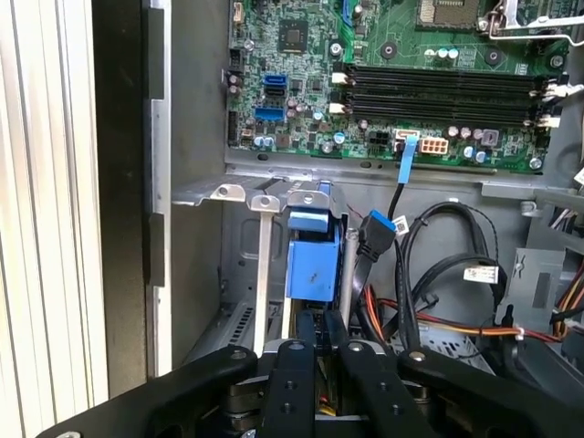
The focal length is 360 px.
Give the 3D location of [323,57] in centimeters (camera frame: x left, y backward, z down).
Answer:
(-2.3, -27.3, -12.6)

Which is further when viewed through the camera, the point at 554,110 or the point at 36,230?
the point at 36,230

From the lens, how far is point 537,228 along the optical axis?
28.0 centimetres

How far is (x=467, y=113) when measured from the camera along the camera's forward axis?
265 mm

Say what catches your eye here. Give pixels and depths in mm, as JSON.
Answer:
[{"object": "disk", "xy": [309, 265], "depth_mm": 158}]

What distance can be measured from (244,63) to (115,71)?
163 millimetres

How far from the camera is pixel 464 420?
9.4 centimetres

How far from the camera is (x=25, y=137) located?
331 mm

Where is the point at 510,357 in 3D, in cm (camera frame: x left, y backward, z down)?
(-16.0, -26.2, 9.9)

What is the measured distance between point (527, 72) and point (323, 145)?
157 mm

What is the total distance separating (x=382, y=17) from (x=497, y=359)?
0.883ft

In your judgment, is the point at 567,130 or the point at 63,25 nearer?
the point at 567,130

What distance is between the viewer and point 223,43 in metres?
0.264

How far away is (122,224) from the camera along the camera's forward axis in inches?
5.75

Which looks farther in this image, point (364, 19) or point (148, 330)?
point (364, 19)

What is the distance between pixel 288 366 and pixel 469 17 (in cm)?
27.7

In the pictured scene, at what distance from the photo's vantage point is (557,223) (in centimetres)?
25.9

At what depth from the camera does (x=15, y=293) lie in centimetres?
36.9
